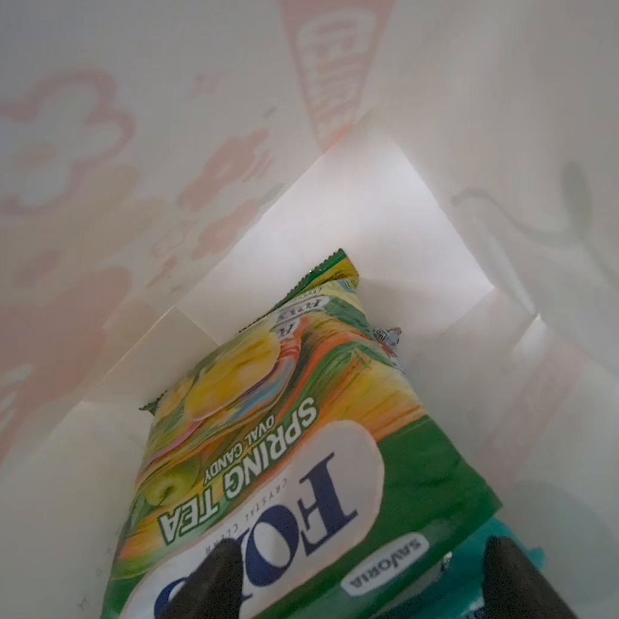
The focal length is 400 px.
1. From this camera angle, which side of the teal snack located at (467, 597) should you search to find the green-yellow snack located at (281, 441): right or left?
left
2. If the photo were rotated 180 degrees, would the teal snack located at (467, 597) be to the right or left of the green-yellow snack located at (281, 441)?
left
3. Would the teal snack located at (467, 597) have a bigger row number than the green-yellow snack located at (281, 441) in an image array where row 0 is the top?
yes
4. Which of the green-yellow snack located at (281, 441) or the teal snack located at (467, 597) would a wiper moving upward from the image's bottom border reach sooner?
the teal snack
